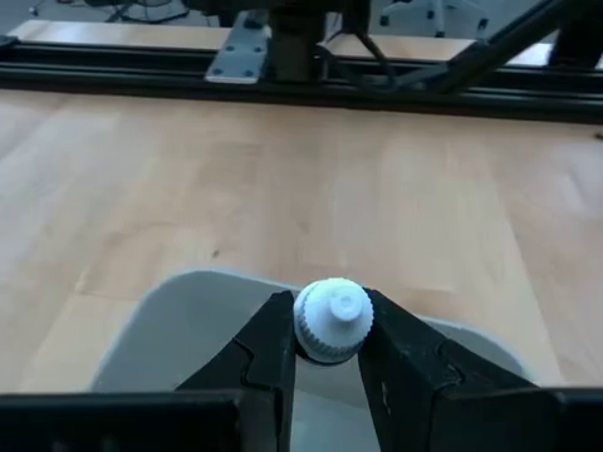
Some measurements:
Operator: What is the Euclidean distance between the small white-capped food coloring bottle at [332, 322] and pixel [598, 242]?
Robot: 274 mm
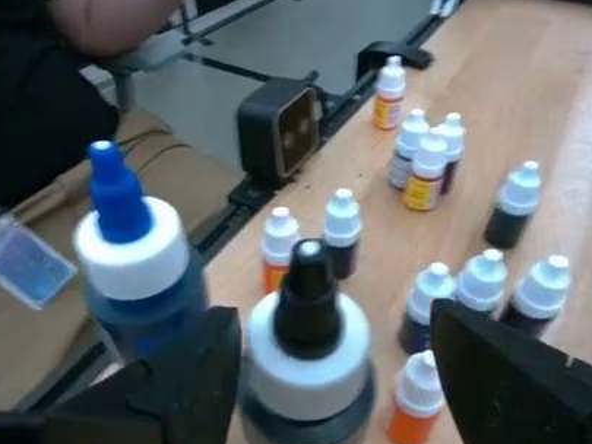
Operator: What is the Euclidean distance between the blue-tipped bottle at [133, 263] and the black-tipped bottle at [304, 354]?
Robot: 51 mm
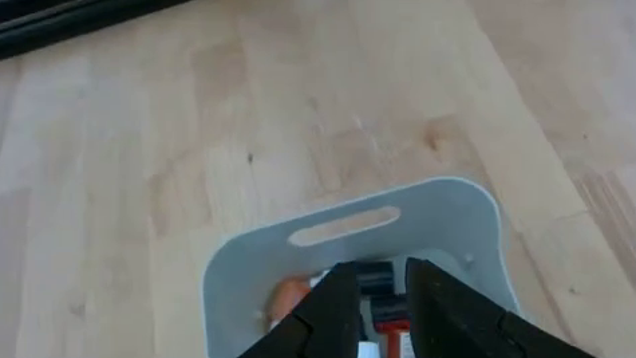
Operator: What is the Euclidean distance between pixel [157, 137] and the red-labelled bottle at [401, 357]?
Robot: 246 mm
